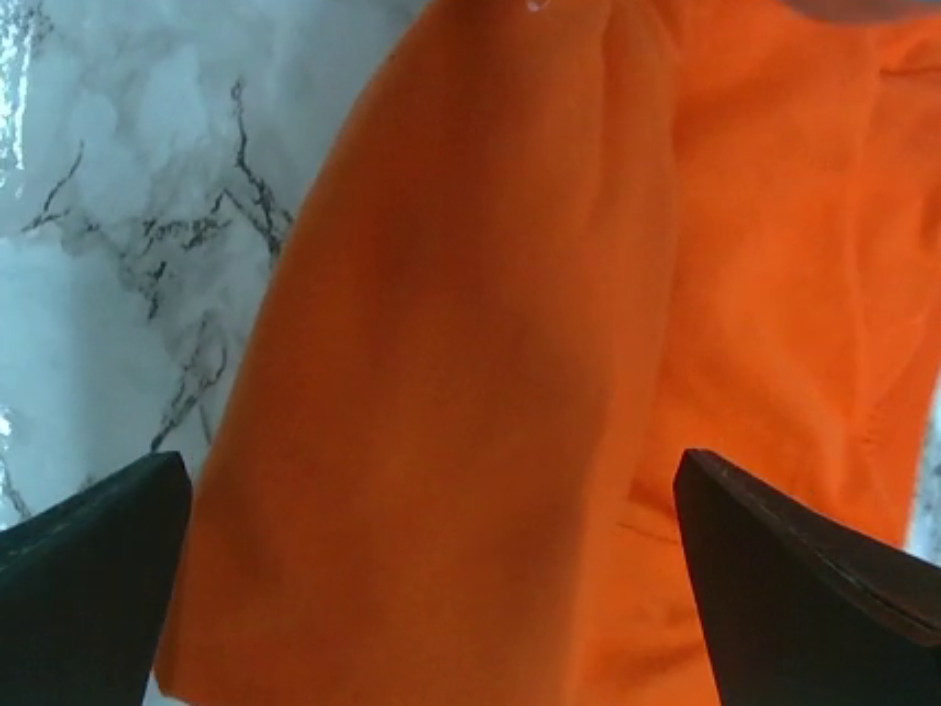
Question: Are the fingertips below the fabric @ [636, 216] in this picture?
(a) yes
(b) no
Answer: (a)

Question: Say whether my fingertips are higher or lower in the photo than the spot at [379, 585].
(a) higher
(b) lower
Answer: (a)

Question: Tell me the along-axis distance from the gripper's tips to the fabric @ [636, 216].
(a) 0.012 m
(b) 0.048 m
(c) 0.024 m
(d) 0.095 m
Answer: (b)

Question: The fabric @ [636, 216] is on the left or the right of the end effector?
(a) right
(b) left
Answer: (a)

